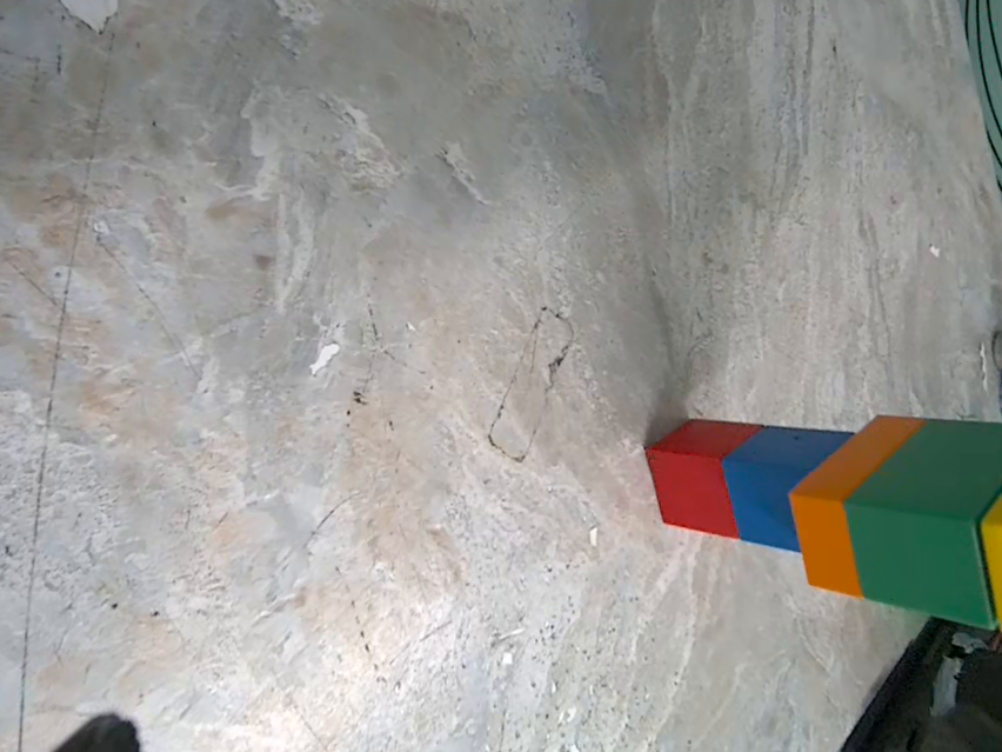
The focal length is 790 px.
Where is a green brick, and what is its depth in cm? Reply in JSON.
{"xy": [917, 512], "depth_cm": 23.2}
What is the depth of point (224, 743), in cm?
22.0
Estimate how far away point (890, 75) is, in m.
0.499
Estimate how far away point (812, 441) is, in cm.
28.9
